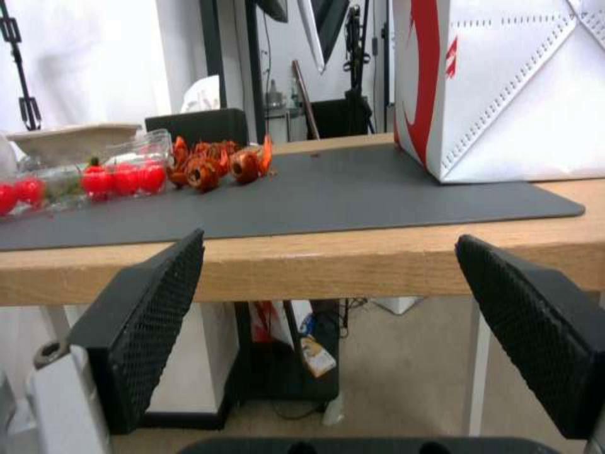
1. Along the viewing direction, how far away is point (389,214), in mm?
215 millimetres, roughly.
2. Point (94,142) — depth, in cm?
Maybe 51.5 centimetres.
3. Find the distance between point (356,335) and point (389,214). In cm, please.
About 130.3 centimetres.
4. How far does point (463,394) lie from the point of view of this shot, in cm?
Somewhere near 110.9 centimetres.
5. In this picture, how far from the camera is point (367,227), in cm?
It's 19.9 centimetres away.
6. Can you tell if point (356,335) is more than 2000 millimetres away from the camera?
No.
